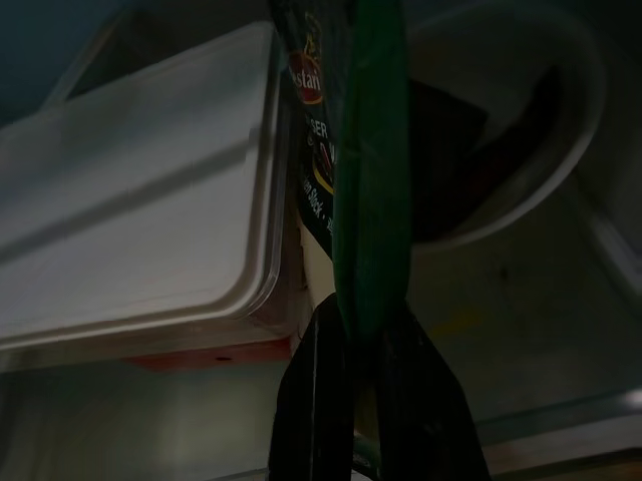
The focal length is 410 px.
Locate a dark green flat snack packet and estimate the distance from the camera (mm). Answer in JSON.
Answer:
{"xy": [365, 170], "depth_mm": 66}

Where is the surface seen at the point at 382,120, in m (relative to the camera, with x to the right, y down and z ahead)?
(0.010, -0.019, 0.065)

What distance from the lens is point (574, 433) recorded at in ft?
0.59

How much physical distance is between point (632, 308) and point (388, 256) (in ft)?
0.60

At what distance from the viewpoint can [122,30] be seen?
0.35 meters

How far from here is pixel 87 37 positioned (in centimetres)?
36.8

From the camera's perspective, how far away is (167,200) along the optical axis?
0.530 feet

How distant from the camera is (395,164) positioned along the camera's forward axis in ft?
0.22

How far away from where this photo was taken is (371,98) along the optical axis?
64mm

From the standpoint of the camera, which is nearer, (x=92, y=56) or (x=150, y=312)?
(x=150, y=312)

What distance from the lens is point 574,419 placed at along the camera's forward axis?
182 millimetres

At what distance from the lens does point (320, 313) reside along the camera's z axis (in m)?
0.08

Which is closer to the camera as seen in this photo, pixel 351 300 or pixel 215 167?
pixel 351 300

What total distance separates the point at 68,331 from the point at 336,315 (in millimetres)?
117

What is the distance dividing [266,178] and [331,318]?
0.08 m

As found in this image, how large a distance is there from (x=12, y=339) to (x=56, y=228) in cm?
4.9

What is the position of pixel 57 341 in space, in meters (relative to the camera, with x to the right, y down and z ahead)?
(-0.100, 0.039, 0.152)

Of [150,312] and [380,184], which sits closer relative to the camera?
[380,184]
